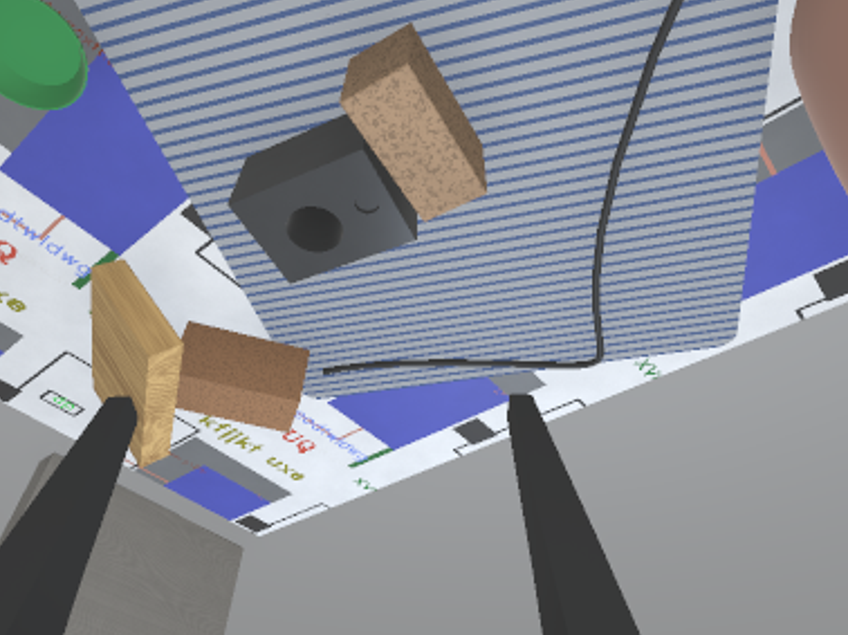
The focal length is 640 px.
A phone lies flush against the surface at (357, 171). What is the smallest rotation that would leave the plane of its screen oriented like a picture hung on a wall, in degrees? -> about 89 degrees
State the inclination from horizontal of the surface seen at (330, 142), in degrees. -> about 90 degrees
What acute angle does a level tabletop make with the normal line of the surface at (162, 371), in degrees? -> about 46 degrees
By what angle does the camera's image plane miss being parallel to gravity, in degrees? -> about 45 degrees
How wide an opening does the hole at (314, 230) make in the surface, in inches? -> about 1.4 in
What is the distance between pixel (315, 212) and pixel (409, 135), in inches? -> about 4.5 in
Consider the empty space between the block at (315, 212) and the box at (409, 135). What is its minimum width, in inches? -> about 0.2 in
